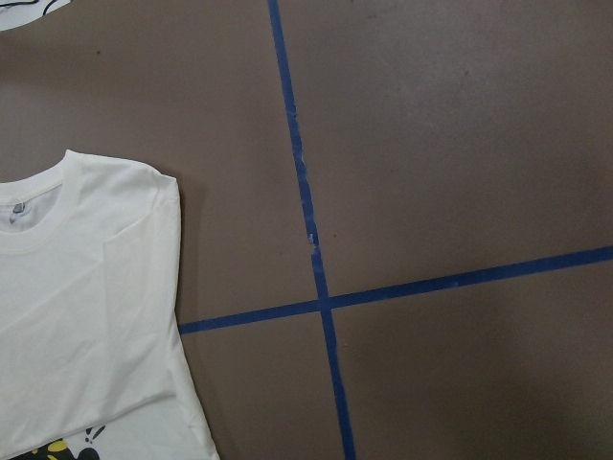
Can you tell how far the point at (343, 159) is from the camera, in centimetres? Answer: 39.7 centimetres
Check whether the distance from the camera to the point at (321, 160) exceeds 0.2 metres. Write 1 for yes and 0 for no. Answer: 1
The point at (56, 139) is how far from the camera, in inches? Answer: 20.2 inches
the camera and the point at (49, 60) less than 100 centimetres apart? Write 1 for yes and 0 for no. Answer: 1
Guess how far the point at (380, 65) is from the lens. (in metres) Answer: 0.393 metres
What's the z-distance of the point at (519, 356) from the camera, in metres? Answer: 0.338 metres
